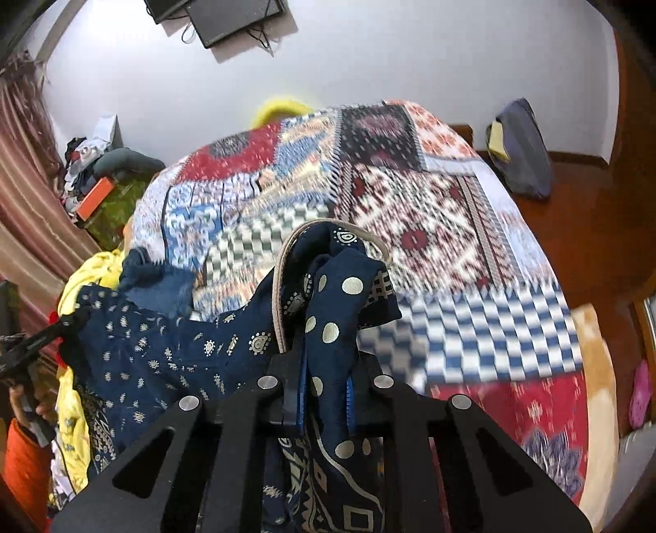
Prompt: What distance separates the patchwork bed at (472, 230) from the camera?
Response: Roughly 273 millimeters.

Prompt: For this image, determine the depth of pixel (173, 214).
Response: Roughly 433 millimeters.

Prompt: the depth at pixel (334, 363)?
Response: Roughly 86 millimeters.

